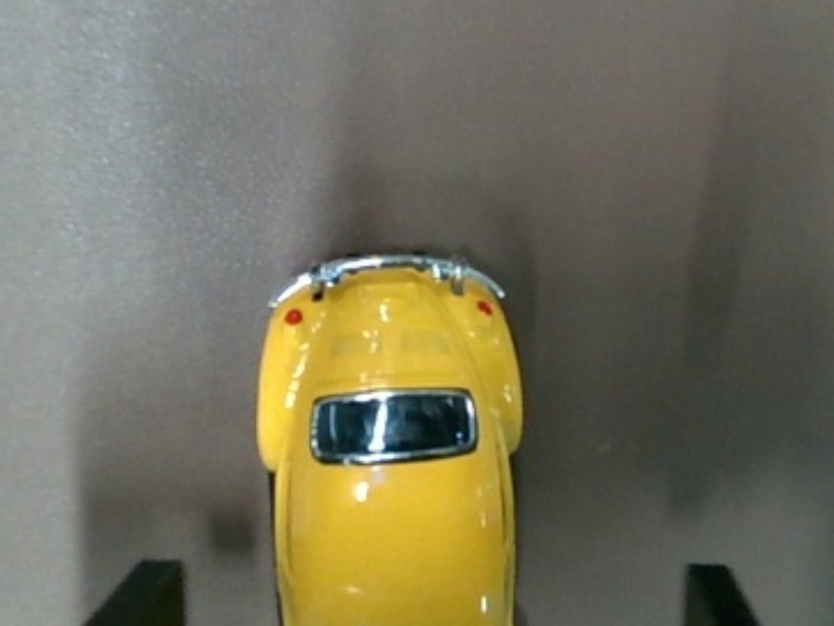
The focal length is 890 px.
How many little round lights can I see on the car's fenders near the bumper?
Two lights
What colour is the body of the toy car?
The toy car's body is yellow.
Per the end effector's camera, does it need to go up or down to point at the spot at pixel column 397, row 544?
Looks like up.
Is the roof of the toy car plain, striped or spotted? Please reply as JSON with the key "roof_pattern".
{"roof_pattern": "plain"}
